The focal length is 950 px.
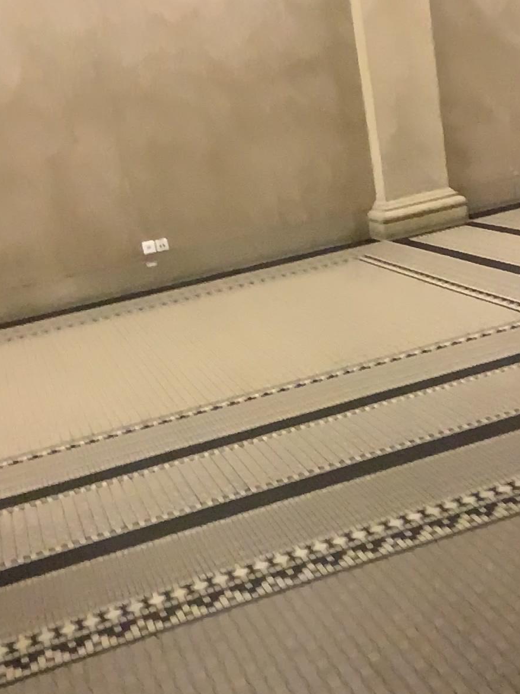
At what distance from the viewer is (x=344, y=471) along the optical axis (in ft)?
10.9

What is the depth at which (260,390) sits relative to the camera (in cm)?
434

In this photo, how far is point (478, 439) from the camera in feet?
11.1

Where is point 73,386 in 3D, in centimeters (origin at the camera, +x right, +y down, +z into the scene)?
(-95, 20, 485)

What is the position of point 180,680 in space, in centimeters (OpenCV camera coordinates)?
(-20, 82, 232)

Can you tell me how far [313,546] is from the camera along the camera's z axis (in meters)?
2.79

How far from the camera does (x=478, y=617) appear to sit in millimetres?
2327

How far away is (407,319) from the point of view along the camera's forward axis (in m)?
4.92

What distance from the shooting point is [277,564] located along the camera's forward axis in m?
2.72

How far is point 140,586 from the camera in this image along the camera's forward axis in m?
2.77

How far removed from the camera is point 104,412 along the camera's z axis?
171 inches

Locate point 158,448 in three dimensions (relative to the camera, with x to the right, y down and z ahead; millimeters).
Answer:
(-416, 414, 3867)
